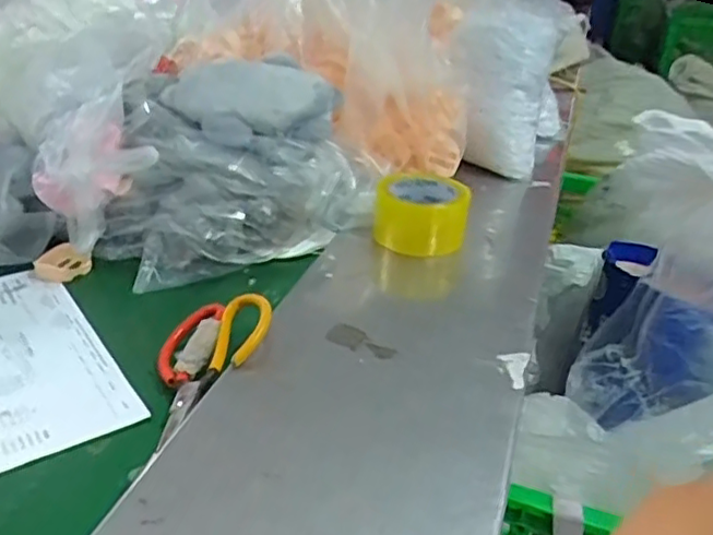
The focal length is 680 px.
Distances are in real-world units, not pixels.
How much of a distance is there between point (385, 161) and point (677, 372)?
461mm

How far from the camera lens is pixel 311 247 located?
80.1 centimetres

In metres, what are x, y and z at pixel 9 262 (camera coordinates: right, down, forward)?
(-0.362, -0.005, 0.713)

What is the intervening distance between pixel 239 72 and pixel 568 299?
2.333 ft

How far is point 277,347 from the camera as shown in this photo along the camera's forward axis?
59.4 centimetres

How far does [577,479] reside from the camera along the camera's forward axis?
0.66 metres

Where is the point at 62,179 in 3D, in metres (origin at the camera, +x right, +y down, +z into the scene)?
(-0.296, -0.088, 0.689)

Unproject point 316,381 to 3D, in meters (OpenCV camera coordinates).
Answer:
(-0.033, 0.094, 0.567)

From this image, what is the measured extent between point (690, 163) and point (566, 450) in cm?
66.5

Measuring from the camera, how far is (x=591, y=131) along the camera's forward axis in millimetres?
2060

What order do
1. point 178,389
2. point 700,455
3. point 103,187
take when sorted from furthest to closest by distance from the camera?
point 103,187 → point 700,455 → point 178,389

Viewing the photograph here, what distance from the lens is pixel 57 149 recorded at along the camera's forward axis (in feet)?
2.29

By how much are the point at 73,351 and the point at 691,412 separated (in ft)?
1.96

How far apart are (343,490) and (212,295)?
1.054 feet

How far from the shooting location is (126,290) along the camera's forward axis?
2.368 feet

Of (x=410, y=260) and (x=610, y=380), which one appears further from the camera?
(x=610, y=380)

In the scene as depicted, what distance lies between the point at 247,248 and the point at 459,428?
34.1 centimetres

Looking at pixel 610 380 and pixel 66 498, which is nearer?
pixel 66 498

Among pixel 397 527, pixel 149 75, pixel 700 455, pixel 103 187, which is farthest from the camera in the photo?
pixel 149 75

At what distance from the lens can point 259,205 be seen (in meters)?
0.77

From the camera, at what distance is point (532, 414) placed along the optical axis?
78.3cm

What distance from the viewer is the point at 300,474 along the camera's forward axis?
47.7 cm

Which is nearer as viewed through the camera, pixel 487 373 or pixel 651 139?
pixel 487 373
